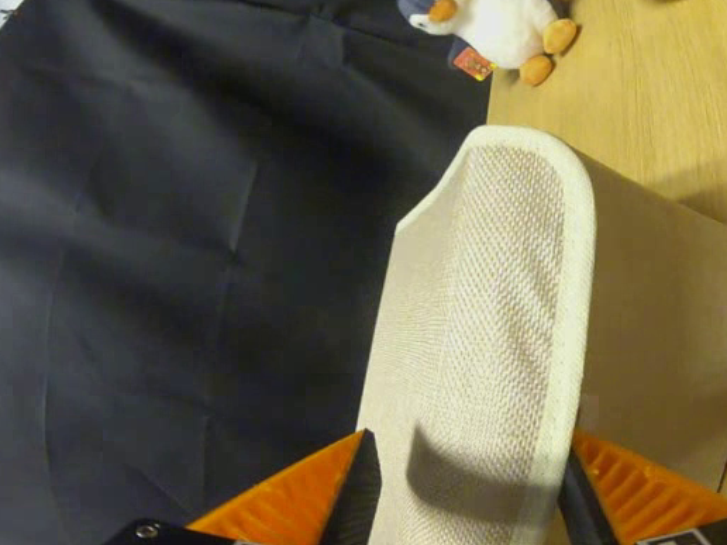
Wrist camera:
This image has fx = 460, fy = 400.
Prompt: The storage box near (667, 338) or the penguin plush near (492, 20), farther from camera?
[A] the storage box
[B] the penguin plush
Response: [B] the penguin plush

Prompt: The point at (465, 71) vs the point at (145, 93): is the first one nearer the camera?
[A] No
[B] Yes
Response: [B] Yes

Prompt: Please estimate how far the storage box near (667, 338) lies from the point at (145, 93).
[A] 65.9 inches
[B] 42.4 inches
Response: [B] 42.4 inches

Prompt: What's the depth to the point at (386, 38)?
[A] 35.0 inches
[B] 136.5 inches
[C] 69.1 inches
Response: [A] 35.0 inches

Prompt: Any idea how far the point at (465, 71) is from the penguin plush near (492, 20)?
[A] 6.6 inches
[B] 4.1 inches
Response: [B] 4.1 inches

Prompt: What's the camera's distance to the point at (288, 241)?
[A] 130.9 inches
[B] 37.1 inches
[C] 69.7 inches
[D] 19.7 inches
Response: [B] 37.1 inches

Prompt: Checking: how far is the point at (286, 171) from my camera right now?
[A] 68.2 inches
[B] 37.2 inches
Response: [B] 37.2 inches

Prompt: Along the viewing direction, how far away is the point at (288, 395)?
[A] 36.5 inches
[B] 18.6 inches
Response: [A] 36.5 inches

